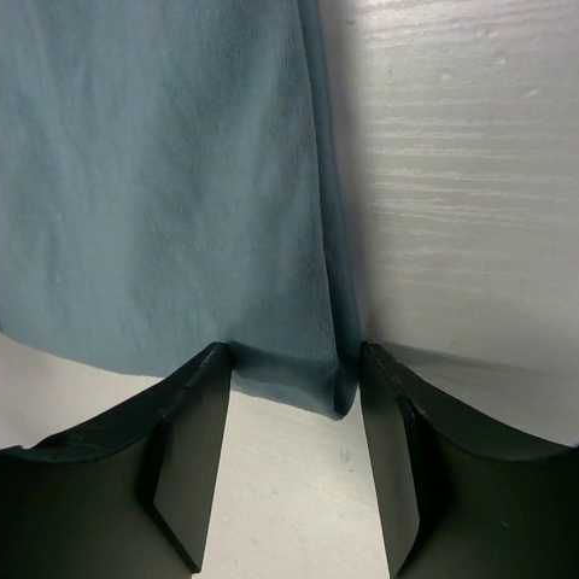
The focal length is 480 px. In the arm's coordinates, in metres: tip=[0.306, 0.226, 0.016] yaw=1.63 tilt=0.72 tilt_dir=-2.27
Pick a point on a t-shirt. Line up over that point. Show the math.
T-shirt: pixel (129, 180)
Spot straight below the gripper: (298, 350)
Gap right in the picture ≈ -0.073 m
Gap up in the picture ≈ 0.047 m
Picture right, in the arm's axes = (cos(yaw), sin(yaw)) = (cos(1.63), sin(1.63)) = (-0.059, 0.998)
Picture up, in the arm's axes = (-sin(yaw), cos(yaw)) = (-0.998, -0.059)
Move = gap right × picture right + gap up × picture up = -0.073 × (-0.059, 0.998) + 0.047 × (-0.998, -0.059) = (-0.043, -0.076) m
New position = tip + move = (0.306, 0.226) + (-0.043, -0.076) = (0.263, 0.150) m
Distance to move = √((-0.043)² + (-0.076)²) = 0.087 m
Lined up before the move (within 0.02 m)? 0.087 ≥ 0.02, so no
